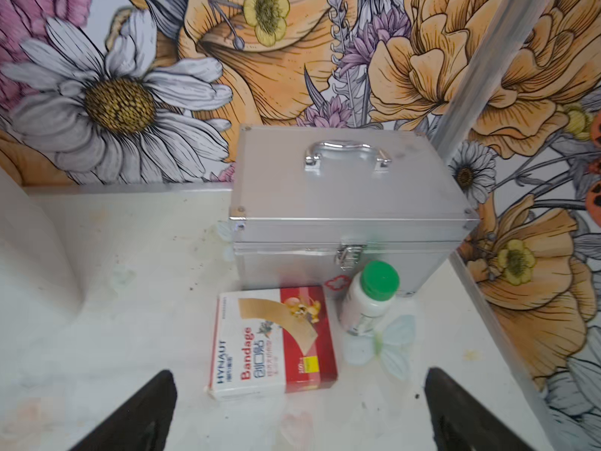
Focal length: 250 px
Operator: Which way should I jog the tool to line it up with the bandage box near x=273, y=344, left or right?
Robot: left
Operator: Check whether the green-capped white bottle sits less than 8cm away from the jaw tips. (Y/N)
Robot: N
Operator: how far ahead along the gripper direction is the bandage box
(in centimeters) Digits only.
Robot: 13.8
